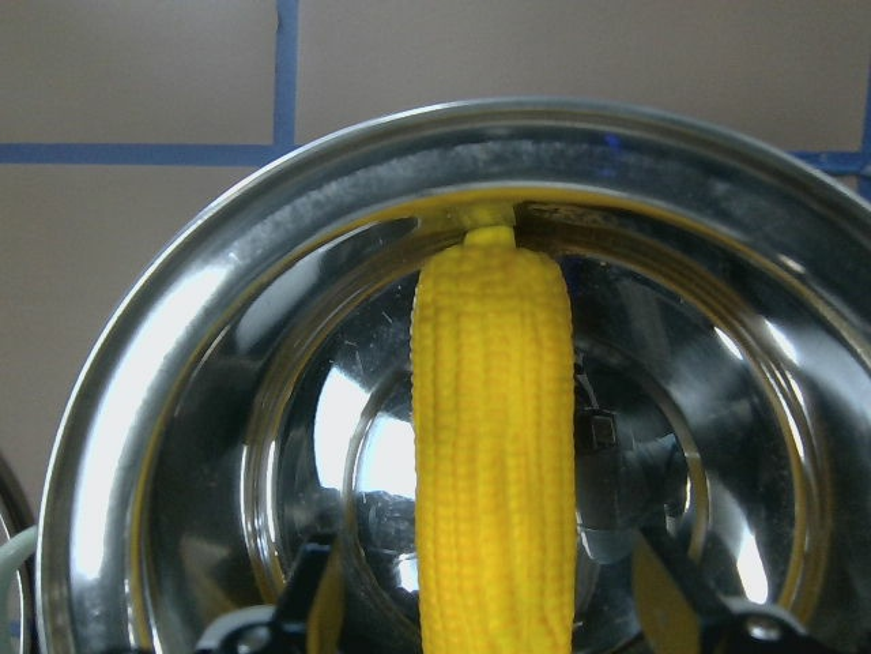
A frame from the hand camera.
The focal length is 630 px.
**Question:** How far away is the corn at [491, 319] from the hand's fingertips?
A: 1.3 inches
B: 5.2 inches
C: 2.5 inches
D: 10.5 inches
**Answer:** C

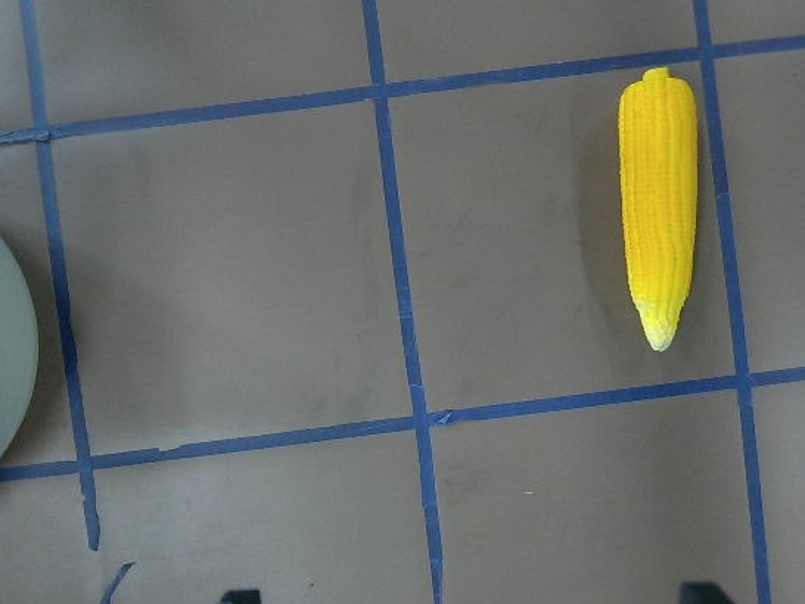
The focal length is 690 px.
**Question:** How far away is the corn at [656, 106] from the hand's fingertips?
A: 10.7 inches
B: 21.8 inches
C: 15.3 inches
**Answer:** C

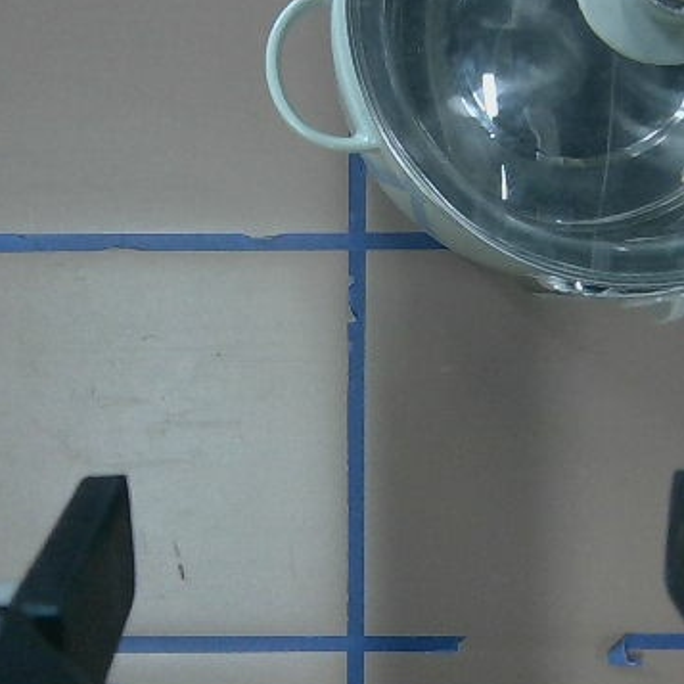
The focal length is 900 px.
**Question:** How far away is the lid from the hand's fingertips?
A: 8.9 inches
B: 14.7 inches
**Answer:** A

